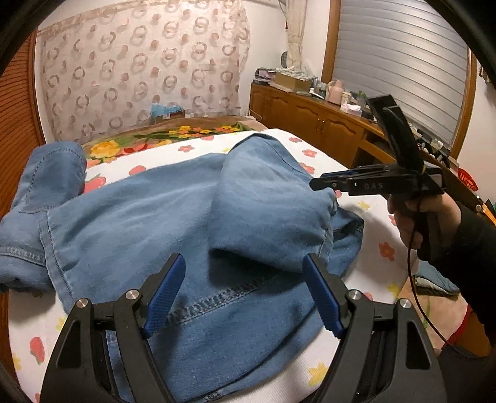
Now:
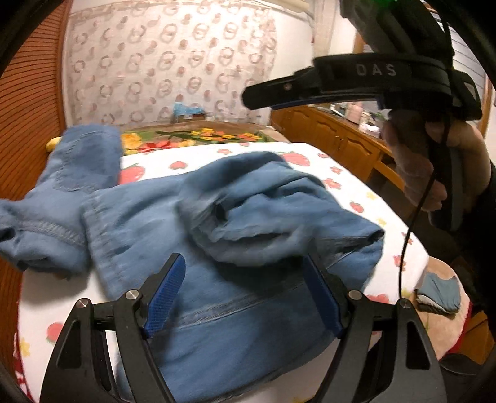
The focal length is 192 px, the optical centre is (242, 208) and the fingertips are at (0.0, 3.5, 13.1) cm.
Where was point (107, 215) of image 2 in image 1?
[57, 233]
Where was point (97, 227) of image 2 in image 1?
[51, 246]
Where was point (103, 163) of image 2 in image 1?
[61, 181]
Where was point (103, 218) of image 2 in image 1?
[53, 237]
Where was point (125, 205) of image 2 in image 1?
[71, 221]
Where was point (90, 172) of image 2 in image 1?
[51, 191]
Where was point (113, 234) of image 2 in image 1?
[61, 252]
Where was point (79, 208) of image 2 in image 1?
[38, 229]
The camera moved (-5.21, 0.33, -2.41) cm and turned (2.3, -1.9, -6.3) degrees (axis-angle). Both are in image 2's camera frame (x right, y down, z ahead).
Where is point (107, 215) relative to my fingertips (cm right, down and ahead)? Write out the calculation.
Match in image 1: (57, 233)
Lens distortion: too large to triangulate
Depth by eye ≈ 15.0 cm
Right of the camera ≈ -12.9 cm
Down from the camera ≈ 0.7 cm
From the fingertips = (right, down, depth) − fingertips = (-12.9, 0.7, 15.0) − (0.0, 3.5, 13.1) = (-12.9, -2.8, 1.9) cm
Between the fingers? no
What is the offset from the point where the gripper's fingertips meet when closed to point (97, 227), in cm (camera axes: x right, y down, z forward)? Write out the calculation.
Match in image 1: (51, 246)
Lens distortion: too large to triangulate
Depth by eye ≈ 14.0 cm
Right of the camera ≈ -13.5 cm
Down from the camera ≈ 1.8 cm
From the fingertips = (right, down, depth) − fingertips = (-13.5, 1.8, 14.0) − (0.0, 3.5, 13.1) = (-13.5, -1.7, 0.9) cm
Between the fingers? no
